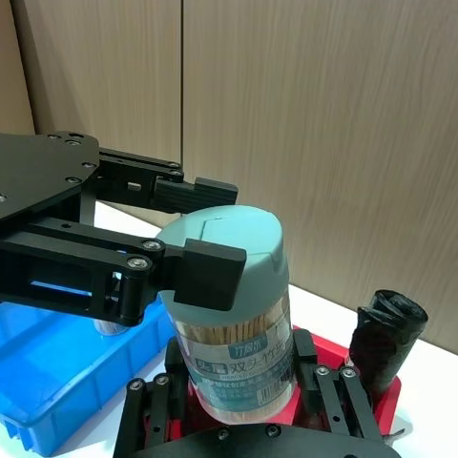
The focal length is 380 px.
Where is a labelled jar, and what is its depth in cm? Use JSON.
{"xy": [232, 316], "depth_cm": 11.6}
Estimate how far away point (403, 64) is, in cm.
40.9
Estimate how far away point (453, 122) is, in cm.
40.3
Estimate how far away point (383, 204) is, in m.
0.480
